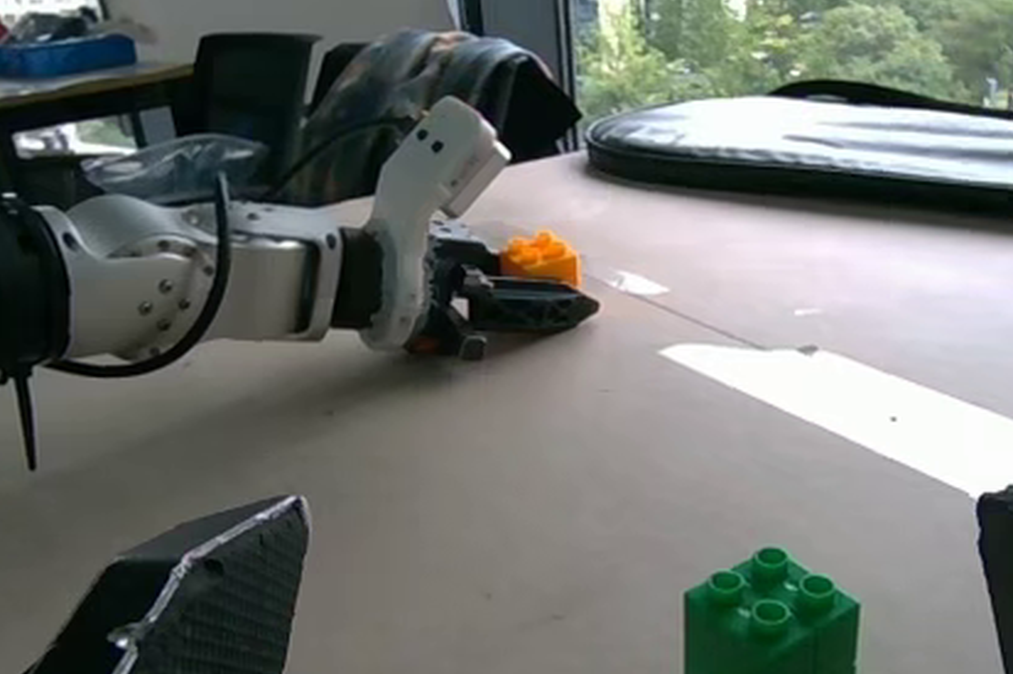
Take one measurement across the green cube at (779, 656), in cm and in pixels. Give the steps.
Real size: about 4.4 cm
Opposite edges: (685, 656), (857, 656)
Size in the image = 857 - 685 = 172 px
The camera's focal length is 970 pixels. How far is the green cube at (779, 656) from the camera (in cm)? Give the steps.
Depth = focal length * real size / size in the image = 970 * 4.4 / 172 = 24.8 cm
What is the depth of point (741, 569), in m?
0.263
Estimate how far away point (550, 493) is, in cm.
36.7
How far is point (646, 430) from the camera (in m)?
0.413
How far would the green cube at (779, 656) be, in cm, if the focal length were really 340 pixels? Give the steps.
Depth = focal length * real size / size in the image = 340 * 4.4 / 172 = 8.7 cm
